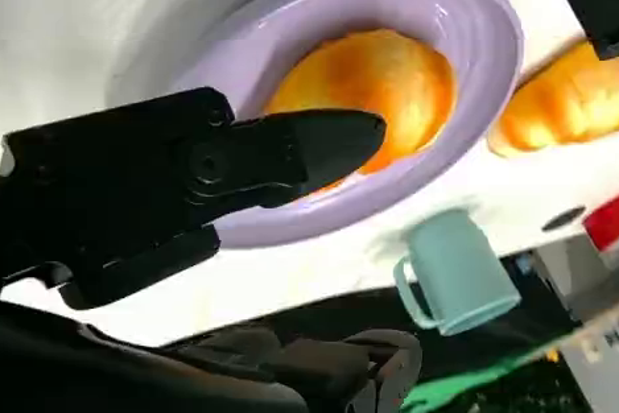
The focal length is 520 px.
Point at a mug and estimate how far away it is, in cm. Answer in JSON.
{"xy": [465, 281], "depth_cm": 44.0}
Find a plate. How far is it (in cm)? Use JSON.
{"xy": [423, 0], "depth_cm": 21.6}
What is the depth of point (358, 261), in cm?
50.7
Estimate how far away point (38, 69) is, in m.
0.18
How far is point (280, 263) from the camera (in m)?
0.44
